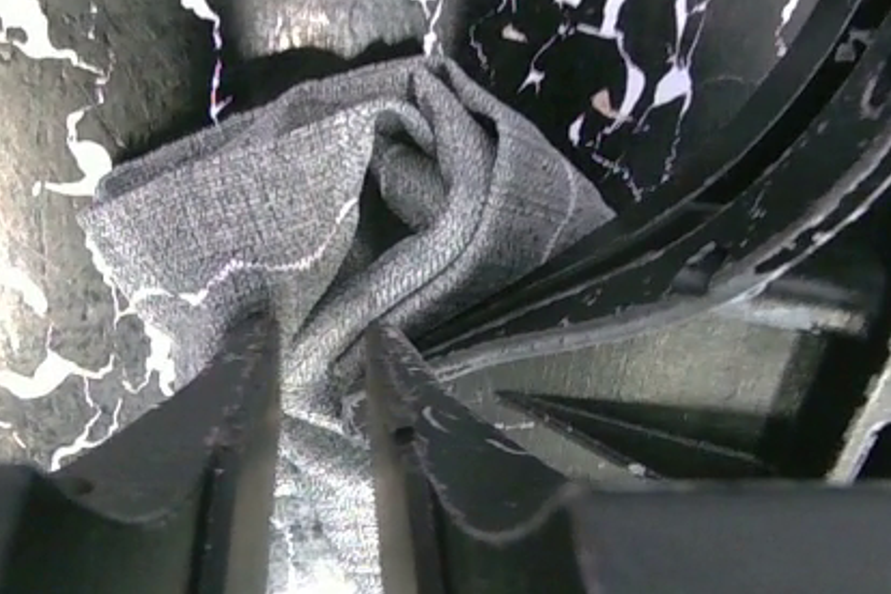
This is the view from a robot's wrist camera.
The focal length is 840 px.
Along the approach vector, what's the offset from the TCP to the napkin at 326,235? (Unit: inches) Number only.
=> 0.4
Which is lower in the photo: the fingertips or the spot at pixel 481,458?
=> the spot at pixel 481,458
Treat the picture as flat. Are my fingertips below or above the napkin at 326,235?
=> below
